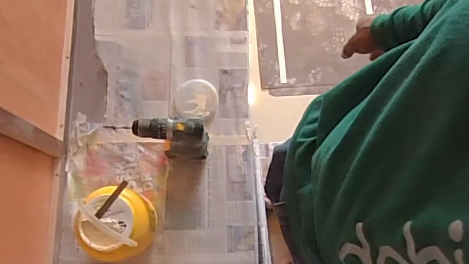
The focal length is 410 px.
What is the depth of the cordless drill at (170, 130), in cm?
103.4
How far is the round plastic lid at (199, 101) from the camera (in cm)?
117.1
